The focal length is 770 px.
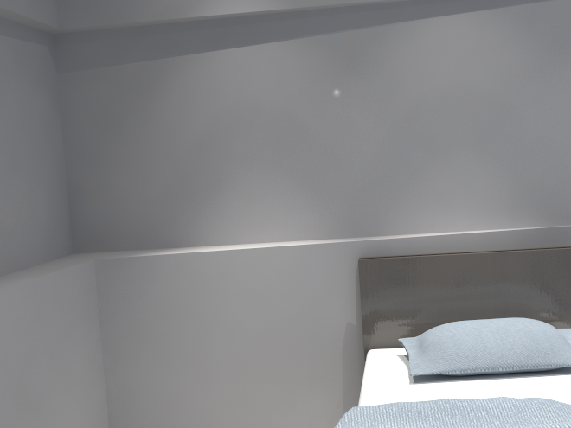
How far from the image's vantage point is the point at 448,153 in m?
3.59

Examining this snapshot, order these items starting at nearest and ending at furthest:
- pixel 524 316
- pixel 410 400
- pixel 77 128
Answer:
pixel 410 400, pixel 524 316, pixel 77 128

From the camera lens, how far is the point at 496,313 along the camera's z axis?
3.39 metres

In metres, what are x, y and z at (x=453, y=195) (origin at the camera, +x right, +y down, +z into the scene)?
(0.80, -0.09, 3.60)

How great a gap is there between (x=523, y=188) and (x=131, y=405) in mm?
2105

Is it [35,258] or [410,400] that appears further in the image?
[35,258]

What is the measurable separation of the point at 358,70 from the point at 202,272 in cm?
120

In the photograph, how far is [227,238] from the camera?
3786 millimetres

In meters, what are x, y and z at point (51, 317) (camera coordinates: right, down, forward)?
(-0.96, 0.43, 3.20)

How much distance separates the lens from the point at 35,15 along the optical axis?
345 centimetres

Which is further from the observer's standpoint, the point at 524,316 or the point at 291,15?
the point at 291,15

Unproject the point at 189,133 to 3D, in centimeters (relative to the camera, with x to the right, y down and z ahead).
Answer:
(-47, -39, 377)

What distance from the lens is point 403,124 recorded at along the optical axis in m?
3.61

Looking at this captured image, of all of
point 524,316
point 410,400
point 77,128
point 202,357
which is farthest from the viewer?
point 77,128

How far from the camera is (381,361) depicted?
322 cm

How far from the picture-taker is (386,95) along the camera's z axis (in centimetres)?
361

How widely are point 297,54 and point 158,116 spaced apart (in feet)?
2.45

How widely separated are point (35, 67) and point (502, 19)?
2185 mm

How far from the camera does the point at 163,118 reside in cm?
378

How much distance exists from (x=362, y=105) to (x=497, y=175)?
0.72 metres

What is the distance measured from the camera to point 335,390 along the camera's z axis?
3.61 metres

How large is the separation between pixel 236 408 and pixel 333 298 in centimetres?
69

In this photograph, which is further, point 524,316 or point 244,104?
point 244,104
